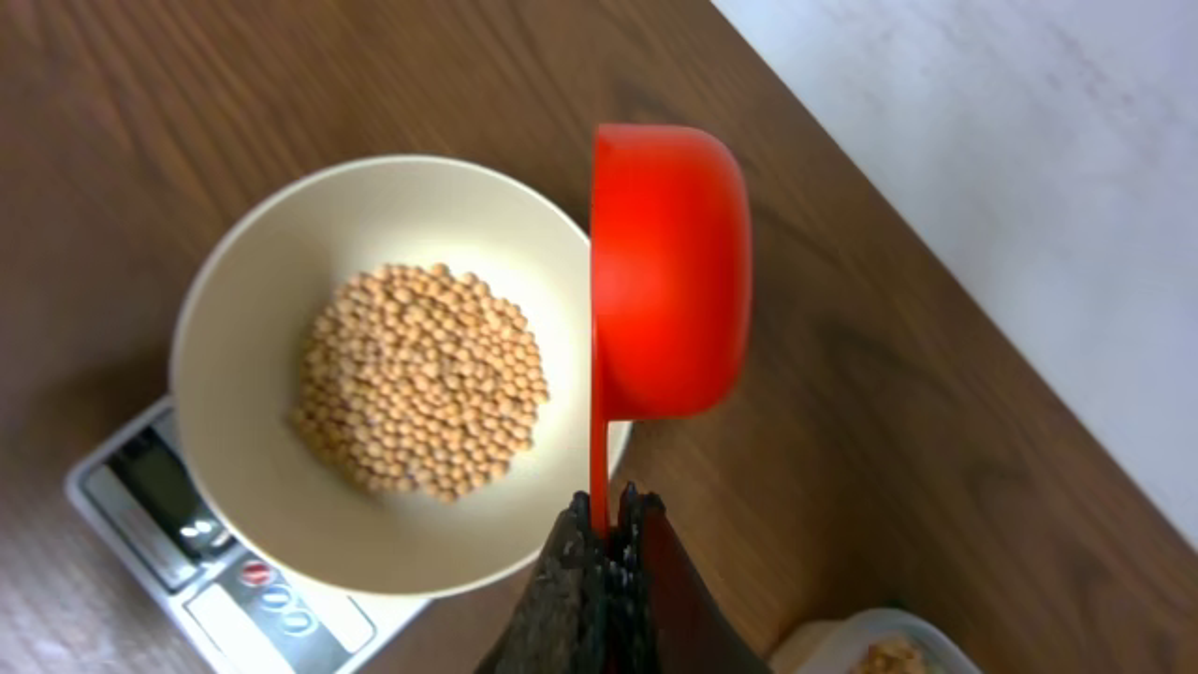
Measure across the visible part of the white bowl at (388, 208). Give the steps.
True span ≈ 16.4 cm
Opposite edges: (375, 593), (385, 158)
Span in pixels = √((385 − 375)² + (593 − 158)²) = 435 px
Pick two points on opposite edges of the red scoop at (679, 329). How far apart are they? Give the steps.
True span ≈ 2.8 cm
Opposite edges: (593, 329), (746, 330)
Span in pixels = √((746 − 593)² + (330 − 329)²) = 153 px
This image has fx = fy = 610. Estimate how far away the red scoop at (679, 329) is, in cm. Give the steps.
Depth = focal length × true span / span in pixels = 610 × 2.8 / 153 = 11.2 cm
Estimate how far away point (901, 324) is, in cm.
40.2
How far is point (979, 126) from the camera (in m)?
0.33
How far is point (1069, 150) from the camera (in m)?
0.30
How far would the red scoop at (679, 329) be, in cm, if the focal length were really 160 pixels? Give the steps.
Depth = focal length × true span / span in pixels = 160 × 2.8 / 153 = 2.9 cm
